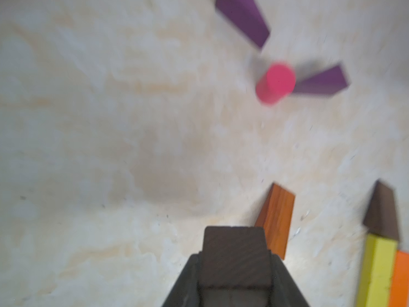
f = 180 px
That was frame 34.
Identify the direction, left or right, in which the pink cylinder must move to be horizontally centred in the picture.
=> Left
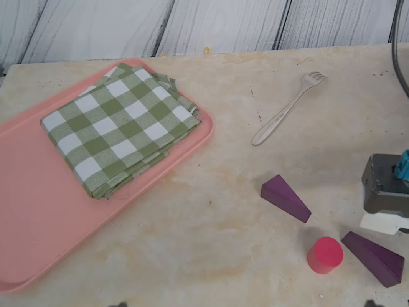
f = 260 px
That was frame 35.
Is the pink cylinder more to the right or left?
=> Right
